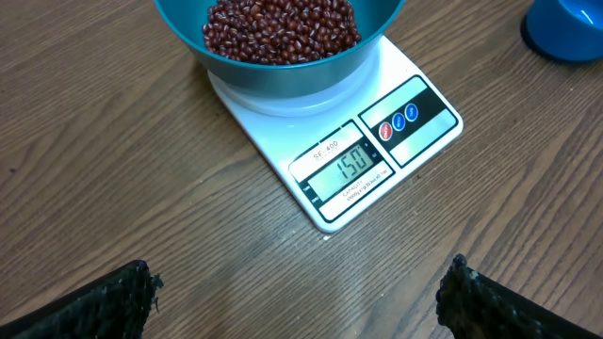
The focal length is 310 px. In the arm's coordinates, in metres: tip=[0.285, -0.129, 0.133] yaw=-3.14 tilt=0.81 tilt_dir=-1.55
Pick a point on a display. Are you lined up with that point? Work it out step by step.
Display: pixel (349, 166)
Spot straight below the gripper: (304, 281)
Gap right in the picture ≈ 0.034 m
Gap up in the picture ≈ 0.085 m
Picture right, in the arm's axes = (cos(yaw), sin(yaw)) = (cos(-3.14), sin(-3.14)) = (-1.000, -0.002)
Picture up, in the arm's axes = (-sin(yaw), cos(yaw)) = (0.002, -1.000)
Move = gap right × picture right + gap up × picture up = 0.034 × (-1.000, -0.002) + 0.085 × (0.002, -1.000) = (-0.034, -0.085) m
New position = tip + move = (0.285, -0.129) + (-0.034, -0.085) = (0.251, -0.214) m
Length of the move = √((-0.034)² + (-0.085)²) = 0.092 m
Lined up (within 0.02 m)? 0.092 ≥ 0.02, so no
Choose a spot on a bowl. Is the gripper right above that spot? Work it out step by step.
Bowl: pixel (265, 80)
Spot straight below the gripper: (304, 281)
Gap right in the picture ≈ -0.024 m
Gap up in the picture ≈ 0.114 m
Picture right, in the arm's axes = (cos(yaw), sin(yaw)) = (cos(-3.14), sin(-3.14)) = (-1.000, -0.002)
Picture up, in the arm's axes = (-sin(yaw), cos(yaw)) = (0.002, -1.000)
Move = gap right × picture right + gap up × picture up = -0.024 × (-1.000, -0.002) + 0.114 × (0.002, -1.000) = (0.024, -0.114) m
New position = tip + move = (0.285, -0.129) + (0.024, -0.114) = (0.309, -0.243) m
Length of the move = √(0.024² + (-0.114)²) = 0.116 m
Lined up (within 0.02 m)? 0.116 ≥ 0.02, so no
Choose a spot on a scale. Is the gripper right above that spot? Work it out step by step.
Scale: pixel (344, 139)
Spot straight below the gripper: (304, 281)
Gap right in the picture ≈ 0.031 m
Gap up in the picture ≈ 0.106 m
Picture right, in the arm's axes = (cos(yaw), sin(yaw)) = (cos(-3.14), sin(-3.14)) = (-1.000, -0.002)
Picture up, in the arm's axes = (-sin(yaw), cos(yaw)) = (0.002, -1.000)
Move = gap right × picture right + gap up × picture up = 0.031 × (-1.000, -0.002) + 0.106 × (0.002, -1.000) = (-0.031, -0.106) m
New position = tip + move = (0.285, -0.129) + (-0.031, -0.106) = (0.254, -0.235) m
Length of the move = √((-0.031)² + (-0.106)²) = 0.110 m
Lined up (within 0.02 m)? 0.110 ≥ 0.02, so no
